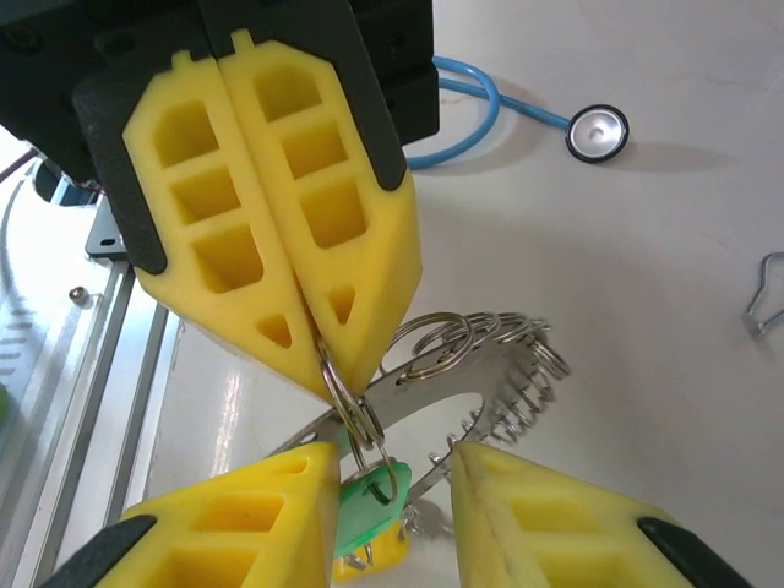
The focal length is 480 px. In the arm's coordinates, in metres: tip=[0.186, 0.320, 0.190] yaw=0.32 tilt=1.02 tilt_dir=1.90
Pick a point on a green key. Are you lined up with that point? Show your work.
Green key: at (366, 508)
Going straight down, the gripper lands at: (398, 541)
Gap right in the image ≈ -0.006 m
Gap up in the image ≈ -0.006 m (measured in the arm's xy plane; from this camera angle, the point appears above the landing spot)
Image right, in the arm's axes = (cos(yaw), sin(yaw)) = (cos(0.32), sin(0.32)) = (0.949, 0.315)
Image up, in the arm's axes = (-sin(yaw), cos(yaw)) = (-0.315, 0.949)
Move = gap right * image right + gap up * image up = -0.006 * (0.949, 0.315) + (-0.006) * (-0.315, 0.949) = (-0.004, -0.008) m
New position = tip + move = (0.186, 0.320) + (-0.004, -0.008) = (0.182, 0.312) m
Distance to move = sqrt((-0.004)^2 + (-0.008)^2) = 0.009 m
Lined up (within 0.02 m)? 0.009 < 0.02, so yes
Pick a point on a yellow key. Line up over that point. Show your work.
Yellow key: at (374, 564)
Going straight down, the gripper lands at: (398, 541)
Gap right in the image ≈ -0.012 m
Gap up in the image ≈ -0.010 m
Image right, in the arm's axes = (cos(yaw), sin(yaw)) = (cos(0.32), sin(0.32)) = (0.949, 0.315)
Image up, in the arm's axes = (-sin(yaw), cos(yaw)) = (-0.315, 0.949)
Move = gap right * image right + gap up * image up = -0.012 * (0.949, 0.315) + (-0.010) * (-0.315, 0.949) = (-0.008, -0.013) m
New position = tip + move = (0.186, 0.320) + (-0.008, -0.013) = (0.178, 0.307) m
Distance to move = sqrt((-0.008)^2 + (-0.013)^2) = 0.015 m
Lined up before the move (within 0.02 m)? 0.015 < 0.02, so yes
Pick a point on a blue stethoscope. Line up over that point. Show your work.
Blue stethoscope: at (495, 104)
Going straight down, the gripper lands at: (398, 541)
Gap right in the image ≈ 0.081 m
Gap up in the image ≈ 0.319 m
Image right, in the arm's axes = (cos(yaw), sin(yaw)) = (cos(0.32), sin(0.32)) = (0.949, 0.315)
Image up, in the arm's axes = (-sin(yaw), cos(yaw)) = (-0.315, 0.949)
Move = gap right * image right + gap up * image up = 0.081 * (0.949, 0.315) + 0.319 * (-0.315, 0.949) = (-0.024, 0.328) m
New position = tip + move = (0.186, 0.320) + (-0.024, 0.328) = (0.162, 0.648) m
Distance to move = sqrt((-0.024)^2 + 0.328^2) = 0.329 m
Lined up before the move (within 0.02 m)? 0.329 >= 0.02, so no
